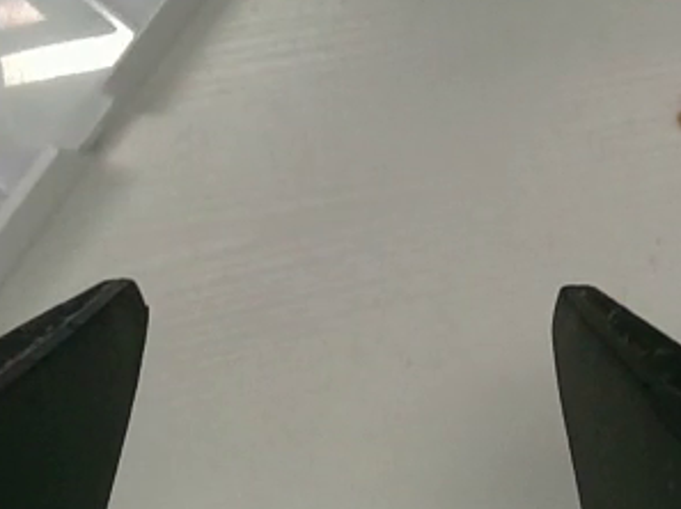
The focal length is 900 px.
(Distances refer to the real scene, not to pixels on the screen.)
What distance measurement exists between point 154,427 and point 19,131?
0.12 m

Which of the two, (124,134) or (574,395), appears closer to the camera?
(574,395)

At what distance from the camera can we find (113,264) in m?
0.34

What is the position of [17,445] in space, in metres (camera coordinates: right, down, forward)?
(-0.036, 0.021, 0.103)

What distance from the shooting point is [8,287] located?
1.125 ft

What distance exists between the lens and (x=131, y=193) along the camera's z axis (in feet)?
1.11

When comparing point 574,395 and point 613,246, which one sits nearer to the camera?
point 574,395

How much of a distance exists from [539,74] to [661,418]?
0.841 ft

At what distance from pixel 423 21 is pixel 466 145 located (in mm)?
49

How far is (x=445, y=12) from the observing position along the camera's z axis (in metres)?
0.33

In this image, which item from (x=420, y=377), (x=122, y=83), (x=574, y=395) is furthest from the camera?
(x=420, y=377)

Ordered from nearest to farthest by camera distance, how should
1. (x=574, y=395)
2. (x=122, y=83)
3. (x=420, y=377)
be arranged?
(x=574, y=395), (x=122, y=83), (x=420, y=377)

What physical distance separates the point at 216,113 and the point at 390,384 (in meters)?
0.12

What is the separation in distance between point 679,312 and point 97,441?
26.0 cm

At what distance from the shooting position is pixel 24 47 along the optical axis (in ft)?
1.09

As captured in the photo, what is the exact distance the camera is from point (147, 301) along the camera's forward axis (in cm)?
34.2

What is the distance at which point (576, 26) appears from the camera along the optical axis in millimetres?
328

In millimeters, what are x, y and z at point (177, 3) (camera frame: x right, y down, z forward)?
(-57, -88, 310)

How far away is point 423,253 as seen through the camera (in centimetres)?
33.7

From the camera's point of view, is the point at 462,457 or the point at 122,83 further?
the point at 462,457

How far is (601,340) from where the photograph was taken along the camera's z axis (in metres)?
0.12

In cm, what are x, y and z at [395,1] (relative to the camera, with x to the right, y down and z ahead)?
(2.1, -9.5, 33.0)

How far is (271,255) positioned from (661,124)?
0.507ft
